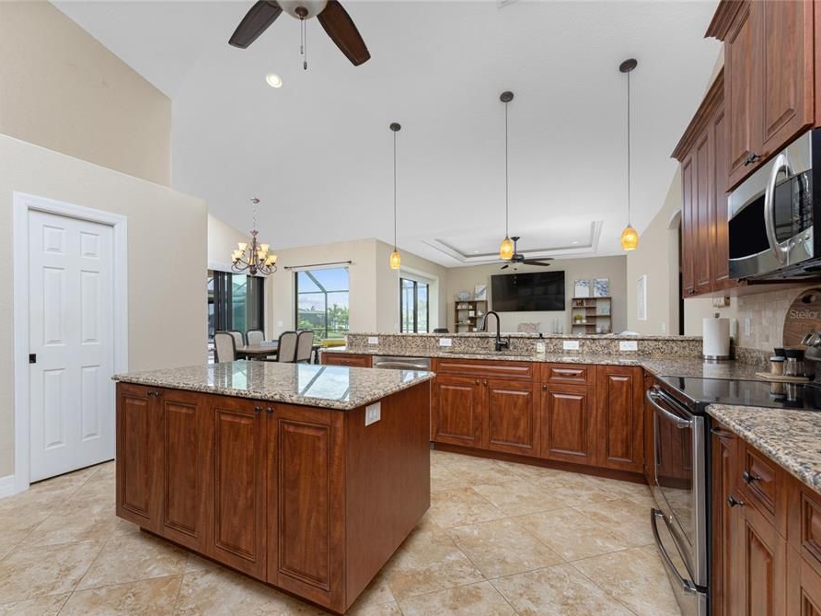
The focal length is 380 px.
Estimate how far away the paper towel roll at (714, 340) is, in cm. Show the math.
Edges: (716, 316), (716, 359)
Physical span ≈ 29.1 cm
Apparent span = 359 − 316 = 43 px
Distance = focal length × physical span ÷ apparent span = 380 × 29.1 ÷ 43 = 257.2 cm
